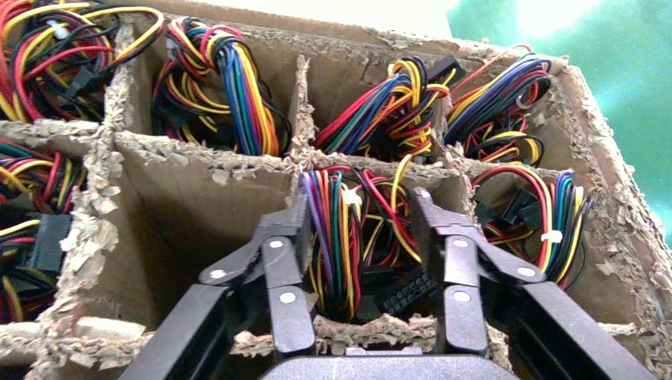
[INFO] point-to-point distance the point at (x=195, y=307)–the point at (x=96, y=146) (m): 0.120
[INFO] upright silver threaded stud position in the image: not found
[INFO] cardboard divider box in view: true
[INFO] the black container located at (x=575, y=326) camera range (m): no black container visible
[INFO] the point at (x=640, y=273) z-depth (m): 0.191
